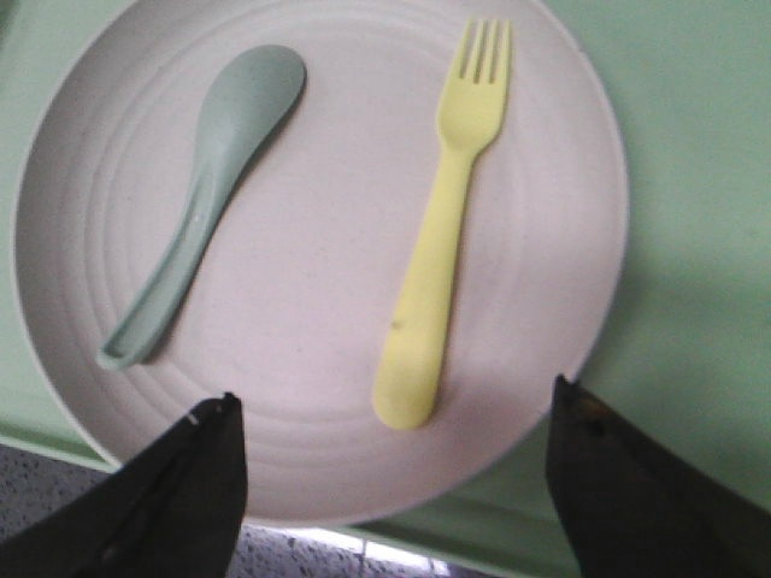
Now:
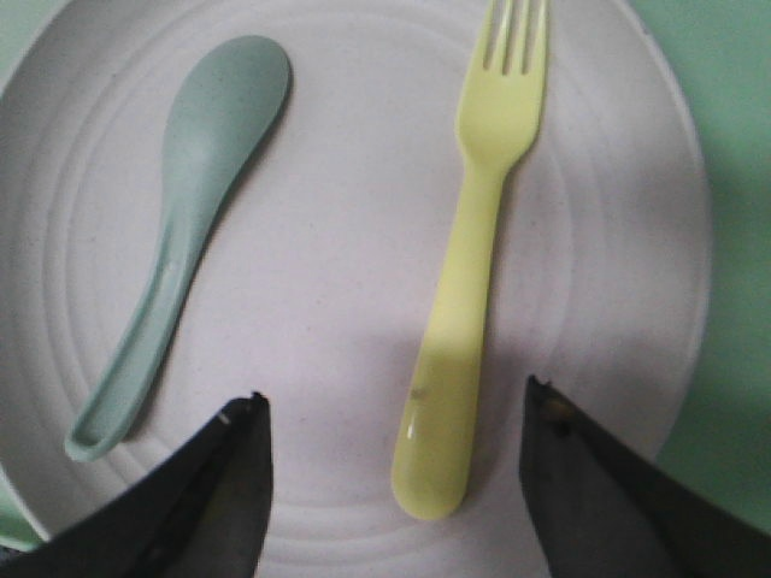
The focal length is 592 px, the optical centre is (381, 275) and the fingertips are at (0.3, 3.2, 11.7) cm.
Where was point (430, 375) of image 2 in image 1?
[408, 310]
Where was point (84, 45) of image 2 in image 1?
[139, 41]
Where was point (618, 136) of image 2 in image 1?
[562, 133]
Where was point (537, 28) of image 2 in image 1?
[502, 49]
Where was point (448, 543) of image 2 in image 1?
[417, 448]
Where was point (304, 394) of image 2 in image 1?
[301, 328]
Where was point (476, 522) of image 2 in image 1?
[441, 431]
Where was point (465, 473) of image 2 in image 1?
[434, 392]
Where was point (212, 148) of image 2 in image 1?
[238, 126]
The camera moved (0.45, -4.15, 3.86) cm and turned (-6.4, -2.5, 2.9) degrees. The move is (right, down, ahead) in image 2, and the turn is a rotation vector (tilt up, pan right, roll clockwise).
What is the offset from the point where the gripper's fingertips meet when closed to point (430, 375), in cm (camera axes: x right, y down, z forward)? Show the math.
In image 1: (408, 310)
Lens distortion: small
With the camera's turn undone = (408, 310) rotated by (6.4, 2.5, -2.9) degrees = (434, 242)
Disparity in y = 242 - 375 = -133 px
Pixels from centre = 242 - 275 = -33 px
Depth = (focal length * move down - pixels from centre * move ahead) / disparity = (592 * (-4.15) - (-33) * 3.86) / (-133) = (-2456.8 - (-127.38)) / (-133) = -2329.42 / (-133) = 17.5 cm
Right of the camera = (x - centre x) * depth / focal length = (430 - 381) * 17.5 / 592 = 1.4 cm
Down from the camera = (y - centre y) * depth / focal length = (375 - 275) * 17.5 / 592 = 3.0 cm
From the fingertips = (right, down, depth) - fingertips = (1.4, 3.0, 17.5) - (0.3, 3.2, 11.7) = (1.1, -0.2, 5.8) cm
Between the fingers? no
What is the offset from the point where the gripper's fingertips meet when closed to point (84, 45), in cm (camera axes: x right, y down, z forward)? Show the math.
In image 1: (139, 41)
Lens distortion: small
With the camera's turn undone = (139, 41) rotated by (6.4, 2.5, -2.9) degrees = (144, -22)
Disparity in y = -22 - 45 = -67 px
Pixels from centre = -22 - 275 = -297 px
Depth = (focal length * move down - pixels from centre * move ahead) / disparity = (592 * (-4.15) - (-297) * 3.86) / (-67) = (-2456.8 - (-1146.42)) / (-67) = -1310.38 / (-67) = 19.6 cm
Right of the camera ~ -9.7 cm
Down from the camera ~ -7.5 cm
From the fingertips = (right, down, depth) - fingertips = (-9.7, -7.5, 19.6) - (0.3, 3.2, 11.7) = (-10.0, -10.7, 7.9) cm
Between the fingers? no
